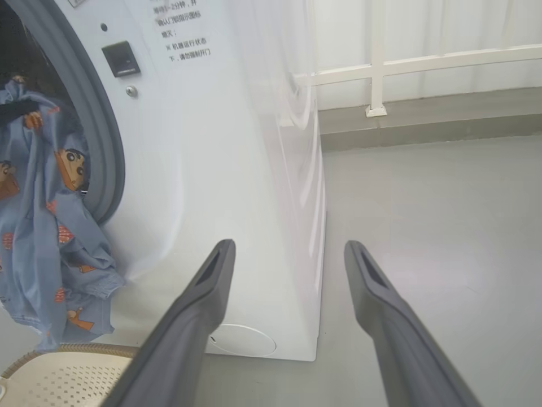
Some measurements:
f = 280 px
Which of the white railing at pixel (430,64) and the grey gasket at pixel (108,164) is at the greater distance from the camera? The white railing
Can you tell me which is farther away, the surface at (358,16) or the garment at pixel (27,226)? The surface at (358,16)
If I'm looking through this camera, how far away is the surface at (464,111)? 943 mm
